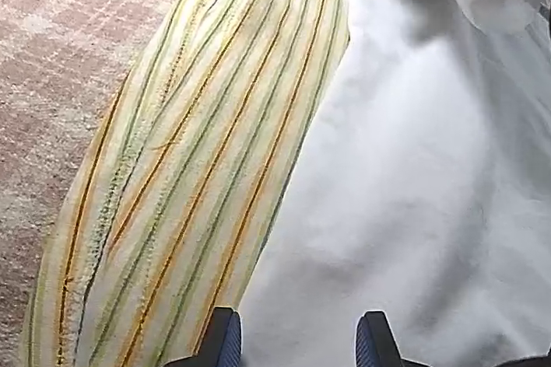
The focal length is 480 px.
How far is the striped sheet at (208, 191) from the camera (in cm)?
15.4
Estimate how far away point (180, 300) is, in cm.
12.5
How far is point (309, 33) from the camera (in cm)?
21.3
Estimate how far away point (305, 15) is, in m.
0.222
